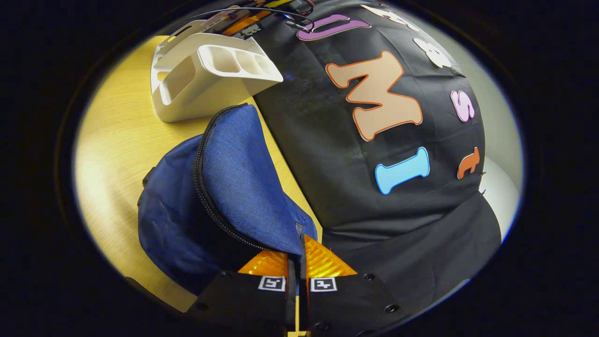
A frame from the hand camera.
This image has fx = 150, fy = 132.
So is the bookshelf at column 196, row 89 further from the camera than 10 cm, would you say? Yes.
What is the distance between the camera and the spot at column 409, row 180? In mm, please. Roughly 546 mm.
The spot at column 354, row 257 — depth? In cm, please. Roughly 67.2 cm.
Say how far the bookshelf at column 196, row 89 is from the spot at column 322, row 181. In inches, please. Roughly 23.3 in.
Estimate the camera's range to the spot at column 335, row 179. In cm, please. Roughly 62.9 cm.
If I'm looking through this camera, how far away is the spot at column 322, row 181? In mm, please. Roughly 645 mm.
